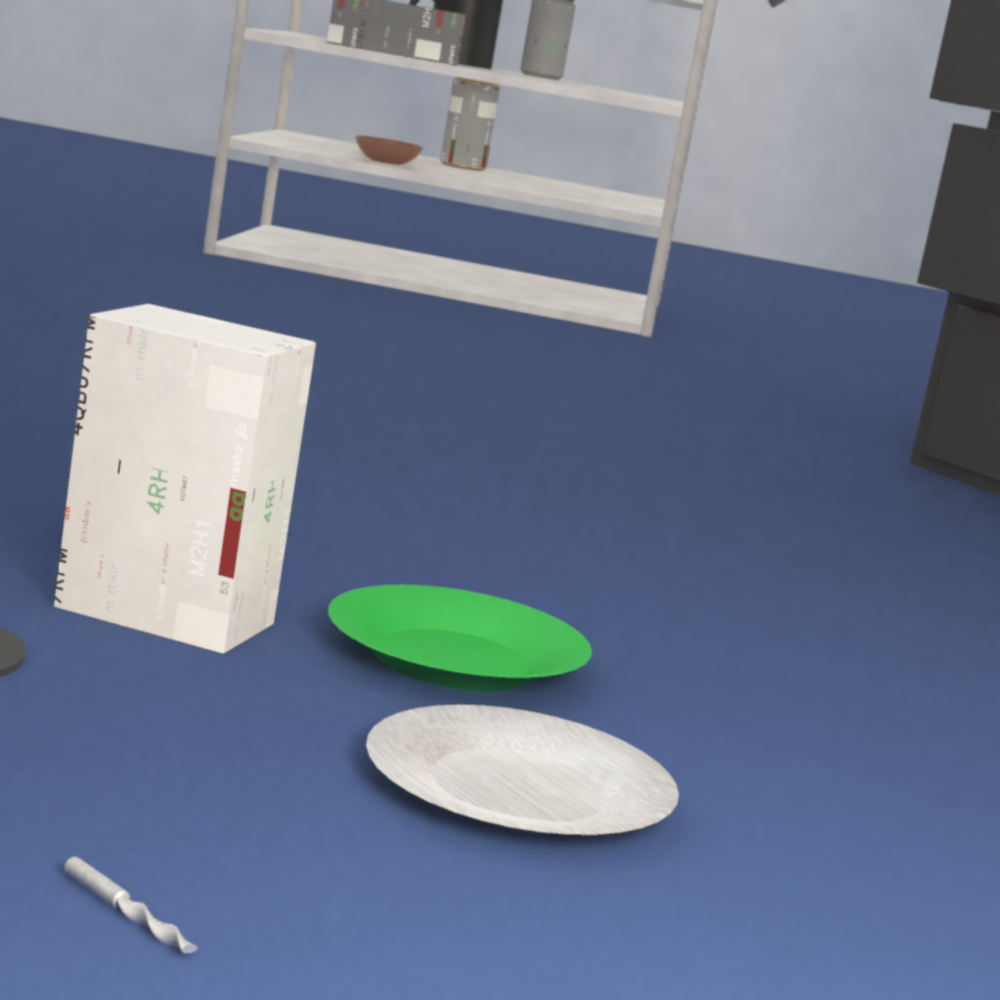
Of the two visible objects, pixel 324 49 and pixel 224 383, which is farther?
pixel 324 49

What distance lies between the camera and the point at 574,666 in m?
1.048

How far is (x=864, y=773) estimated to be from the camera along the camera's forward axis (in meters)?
1.021

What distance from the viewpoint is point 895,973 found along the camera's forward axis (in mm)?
794

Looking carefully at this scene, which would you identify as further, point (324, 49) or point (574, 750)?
point (324, 49)

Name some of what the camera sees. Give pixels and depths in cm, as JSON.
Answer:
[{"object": "box", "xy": [182, 475], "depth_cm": 101.6}]

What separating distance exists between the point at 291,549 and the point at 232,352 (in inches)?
10.73

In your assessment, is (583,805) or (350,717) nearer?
(583,805)

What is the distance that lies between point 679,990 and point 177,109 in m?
3.336

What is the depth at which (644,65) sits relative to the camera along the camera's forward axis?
146.92 inches

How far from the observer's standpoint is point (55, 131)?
379.8 centimetres

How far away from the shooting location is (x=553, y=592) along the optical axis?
4.108 feet

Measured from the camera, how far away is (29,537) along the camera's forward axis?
3.844ft

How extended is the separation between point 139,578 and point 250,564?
0.061 meters

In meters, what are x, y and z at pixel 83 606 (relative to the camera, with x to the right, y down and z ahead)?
(-0.229, 0.059, 1.049)

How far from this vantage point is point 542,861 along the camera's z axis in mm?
842

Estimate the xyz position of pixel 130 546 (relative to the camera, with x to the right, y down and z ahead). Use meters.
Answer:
(-0.200, 0.025, 1.033)

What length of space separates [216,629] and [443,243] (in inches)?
82.89
